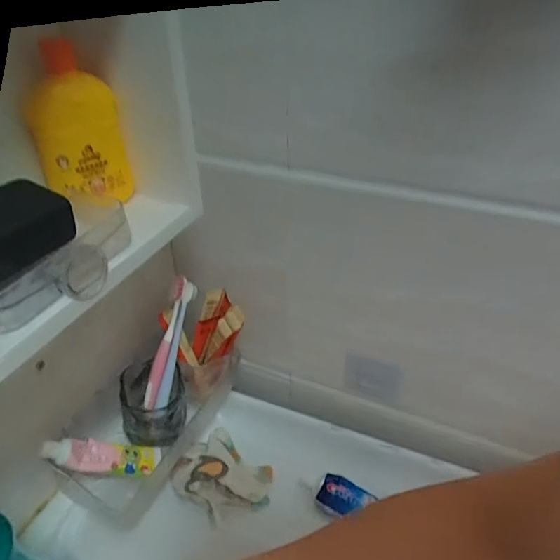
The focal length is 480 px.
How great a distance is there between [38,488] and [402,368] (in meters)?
0.419

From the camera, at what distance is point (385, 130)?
419 mm

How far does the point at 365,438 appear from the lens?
23.42 inches

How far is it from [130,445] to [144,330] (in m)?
0.133

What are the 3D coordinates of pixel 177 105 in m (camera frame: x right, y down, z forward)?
(-0.081, -0.138, 0.376)

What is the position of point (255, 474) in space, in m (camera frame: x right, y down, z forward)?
(-0.031, 0.243, 0.594)

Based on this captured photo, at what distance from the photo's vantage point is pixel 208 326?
1.939 ft

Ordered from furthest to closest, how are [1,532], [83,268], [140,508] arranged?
[140,508] → [1,532] → [83,268]

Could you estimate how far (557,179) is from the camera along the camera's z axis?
0.381m

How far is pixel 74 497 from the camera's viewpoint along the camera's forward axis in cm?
51.7

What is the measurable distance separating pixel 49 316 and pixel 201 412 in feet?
1.206

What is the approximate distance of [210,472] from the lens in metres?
0.542

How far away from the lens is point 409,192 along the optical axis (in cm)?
42.8

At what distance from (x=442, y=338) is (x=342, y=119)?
0.259 metres

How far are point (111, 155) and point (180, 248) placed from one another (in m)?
0.192

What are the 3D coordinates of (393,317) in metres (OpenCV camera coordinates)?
(0.125, 0.042, 0.526)

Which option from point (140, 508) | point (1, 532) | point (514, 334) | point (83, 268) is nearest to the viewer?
point (83, 268)

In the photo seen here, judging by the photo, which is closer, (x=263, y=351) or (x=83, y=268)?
(x=83, y=268)

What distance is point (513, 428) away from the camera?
538 mm

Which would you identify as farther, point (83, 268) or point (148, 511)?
point (148, 511)

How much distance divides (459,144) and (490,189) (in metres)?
0.057

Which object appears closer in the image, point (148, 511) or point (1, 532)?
point (1, 532)

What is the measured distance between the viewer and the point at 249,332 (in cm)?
64.5
